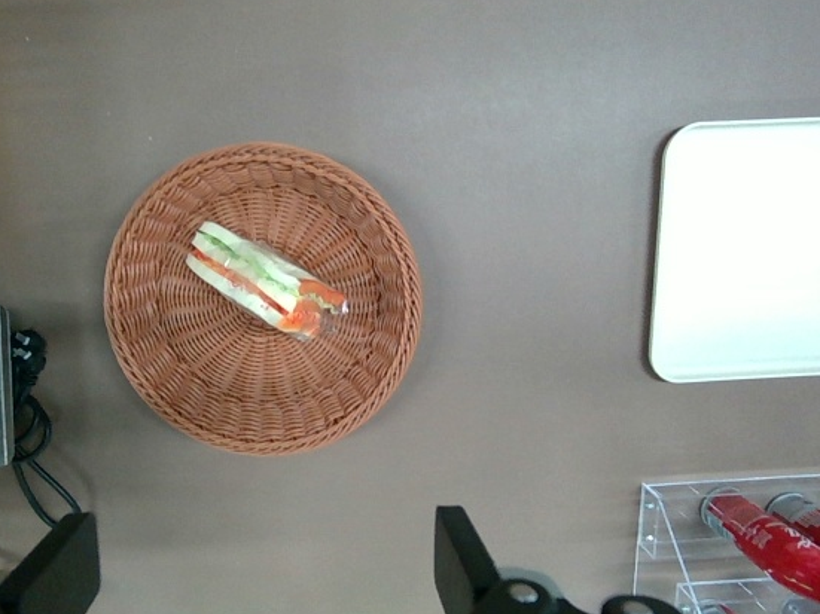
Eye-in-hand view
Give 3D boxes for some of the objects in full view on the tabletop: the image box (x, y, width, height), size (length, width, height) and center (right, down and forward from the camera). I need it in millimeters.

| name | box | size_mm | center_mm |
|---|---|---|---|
| brown wicker basket | [104, 143, 317, 312] | [287, 284, 54] | [-140, -6, 553] |

